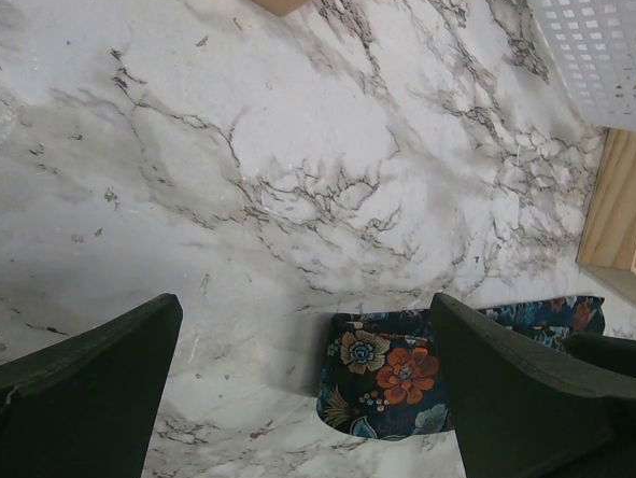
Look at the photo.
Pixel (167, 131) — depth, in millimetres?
About 175 mm.

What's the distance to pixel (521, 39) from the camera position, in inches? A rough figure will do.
About 13 in.

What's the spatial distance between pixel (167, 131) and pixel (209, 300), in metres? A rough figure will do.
About 0.08 m.

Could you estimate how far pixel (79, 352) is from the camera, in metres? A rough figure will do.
About 0.09 m.

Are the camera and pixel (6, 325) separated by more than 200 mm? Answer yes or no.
No.

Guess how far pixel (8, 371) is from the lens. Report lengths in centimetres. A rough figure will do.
About 8 cm.

